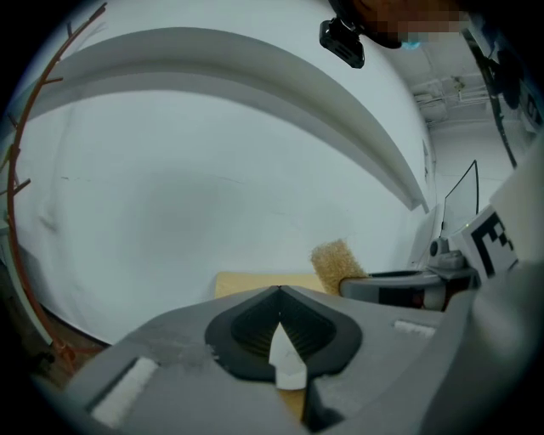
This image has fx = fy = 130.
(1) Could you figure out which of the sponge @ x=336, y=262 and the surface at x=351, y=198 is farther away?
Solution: surface at x=351, y=198
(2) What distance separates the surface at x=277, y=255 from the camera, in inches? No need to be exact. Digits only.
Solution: 19
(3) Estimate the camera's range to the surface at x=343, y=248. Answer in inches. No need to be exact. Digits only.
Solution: 6
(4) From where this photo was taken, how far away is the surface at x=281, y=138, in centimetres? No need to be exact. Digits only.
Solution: 40
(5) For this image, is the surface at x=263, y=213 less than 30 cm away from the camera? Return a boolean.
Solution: False
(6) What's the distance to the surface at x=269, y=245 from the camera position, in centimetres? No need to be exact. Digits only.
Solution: 45
